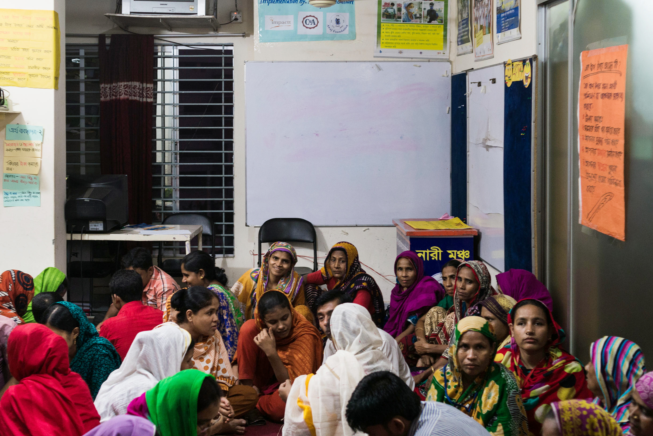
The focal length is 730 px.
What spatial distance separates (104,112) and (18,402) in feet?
13.2

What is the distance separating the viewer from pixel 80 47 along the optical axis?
6.10 m

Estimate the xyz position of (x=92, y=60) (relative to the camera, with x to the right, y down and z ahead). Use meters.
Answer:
(-2.00, -1.35, 6.14)

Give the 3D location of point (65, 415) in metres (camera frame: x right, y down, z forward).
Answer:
(-0.87, 0.66, 2.40)

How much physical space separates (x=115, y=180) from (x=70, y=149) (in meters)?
1.34

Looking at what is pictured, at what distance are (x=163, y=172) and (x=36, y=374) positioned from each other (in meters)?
3.84

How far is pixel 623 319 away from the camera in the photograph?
3.23 m

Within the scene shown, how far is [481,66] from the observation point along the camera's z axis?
5056mm

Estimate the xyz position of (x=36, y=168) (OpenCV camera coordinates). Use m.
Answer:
(-1.95, -0.33, 4.80)

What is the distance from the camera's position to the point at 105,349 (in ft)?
10.1

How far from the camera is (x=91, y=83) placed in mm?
6166

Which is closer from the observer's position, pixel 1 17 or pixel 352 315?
pixel 352 315

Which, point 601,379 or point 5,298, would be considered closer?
point 601,379

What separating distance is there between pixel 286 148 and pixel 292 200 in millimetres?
412

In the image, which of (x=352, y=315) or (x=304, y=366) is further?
(x=304, y=366)

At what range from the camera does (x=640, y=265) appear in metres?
3.07

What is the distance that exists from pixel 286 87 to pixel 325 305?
2552mm

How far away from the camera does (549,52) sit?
397cm

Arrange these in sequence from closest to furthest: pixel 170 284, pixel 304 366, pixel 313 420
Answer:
1. pixel 313 420
2. pixel 304 366
3. pixel 170 284

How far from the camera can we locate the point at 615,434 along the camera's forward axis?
6.07ft

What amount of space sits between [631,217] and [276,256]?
1.97 meters

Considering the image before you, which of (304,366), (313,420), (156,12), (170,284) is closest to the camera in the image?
(313,420)

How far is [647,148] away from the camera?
301 centimetres
